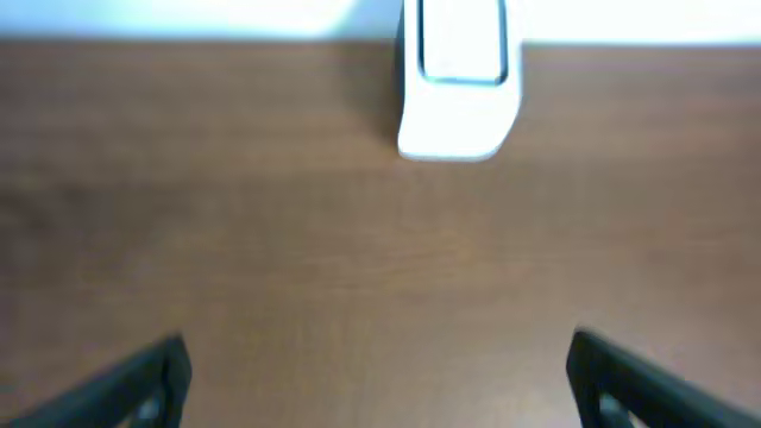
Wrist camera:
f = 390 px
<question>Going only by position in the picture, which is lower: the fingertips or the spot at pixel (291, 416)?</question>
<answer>The spot at pixel (291, 416).</answer>
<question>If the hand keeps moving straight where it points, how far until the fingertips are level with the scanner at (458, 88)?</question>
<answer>231mm.</answer>
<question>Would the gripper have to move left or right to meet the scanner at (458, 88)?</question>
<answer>Right.</answer>
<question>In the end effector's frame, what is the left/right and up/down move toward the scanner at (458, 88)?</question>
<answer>Right: 58mm, up: 30mm.</answer>
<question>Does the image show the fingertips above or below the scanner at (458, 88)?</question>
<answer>Below.</answer>
